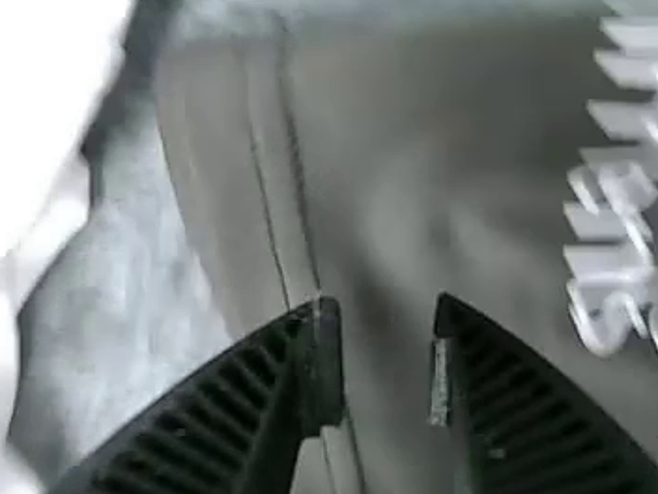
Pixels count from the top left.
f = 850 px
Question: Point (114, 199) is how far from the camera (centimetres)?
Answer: Roughly 17.3 cm.

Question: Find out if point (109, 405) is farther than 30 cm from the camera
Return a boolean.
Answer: False

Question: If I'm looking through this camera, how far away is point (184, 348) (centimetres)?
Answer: Roughly 19.3 cm.

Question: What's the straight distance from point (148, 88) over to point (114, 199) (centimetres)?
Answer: Roughly 2.6 cm.

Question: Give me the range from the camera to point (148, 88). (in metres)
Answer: Roughly 0.159 m.

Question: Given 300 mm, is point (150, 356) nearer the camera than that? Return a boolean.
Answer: True

